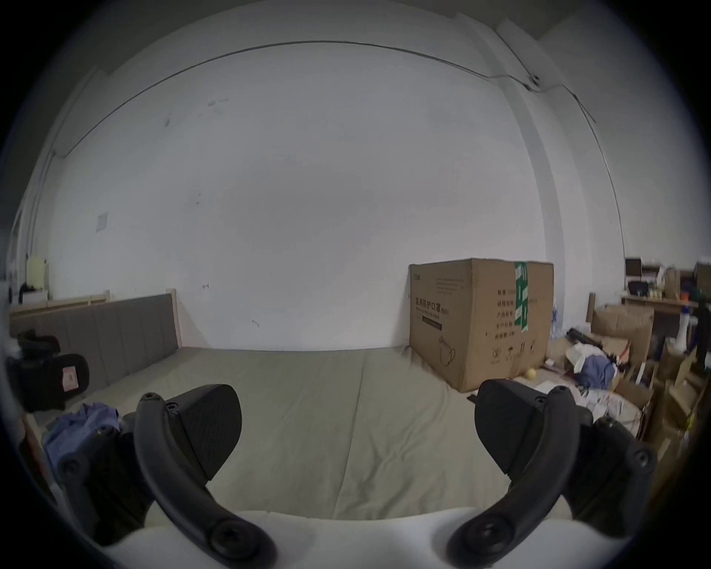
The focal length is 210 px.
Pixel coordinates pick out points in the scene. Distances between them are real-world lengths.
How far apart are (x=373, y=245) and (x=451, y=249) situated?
1.734ft

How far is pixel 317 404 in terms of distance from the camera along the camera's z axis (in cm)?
62.8

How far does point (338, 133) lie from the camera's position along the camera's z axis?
1146 mm

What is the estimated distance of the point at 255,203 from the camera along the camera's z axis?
1109mm

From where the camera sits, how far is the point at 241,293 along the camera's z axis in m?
1.12

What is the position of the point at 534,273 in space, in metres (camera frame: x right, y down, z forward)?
(0.743, -0.046, 0.670)

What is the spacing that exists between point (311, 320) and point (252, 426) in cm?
74.1

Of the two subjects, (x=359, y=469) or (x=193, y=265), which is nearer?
(x=359, y=469)

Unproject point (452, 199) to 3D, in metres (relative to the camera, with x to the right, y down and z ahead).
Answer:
(0.661, -0.583, 1.260)

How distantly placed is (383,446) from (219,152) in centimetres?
175.0

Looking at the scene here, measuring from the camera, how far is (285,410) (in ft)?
1.91

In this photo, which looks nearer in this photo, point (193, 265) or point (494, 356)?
point (494, 356)

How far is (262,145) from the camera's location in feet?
3.56

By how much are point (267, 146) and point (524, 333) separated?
1725mm

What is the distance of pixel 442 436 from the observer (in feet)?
1.46

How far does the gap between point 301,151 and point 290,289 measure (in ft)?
2.83

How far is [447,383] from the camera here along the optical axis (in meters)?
0.75

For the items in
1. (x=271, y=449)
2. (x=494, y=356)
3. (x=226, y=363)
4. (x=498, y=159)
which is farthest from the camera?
(x=498, y=159)

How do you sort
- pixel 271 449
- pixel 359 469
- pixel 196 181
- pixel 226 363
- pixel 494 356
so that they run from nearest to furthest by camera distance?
pixel 359 469, pixel 271 449, pixel 494 356, pixel 226 363, pixel 196 181

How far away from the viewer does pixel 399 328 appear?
125.9 cm

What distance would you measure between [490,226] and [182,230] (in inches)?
83.97

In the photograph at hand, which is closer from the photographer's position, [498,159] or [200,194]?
[200,194]

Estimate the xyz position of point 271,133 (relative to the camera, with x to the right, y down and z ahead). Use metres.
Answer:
(-0.556, -1.003, 1.088)
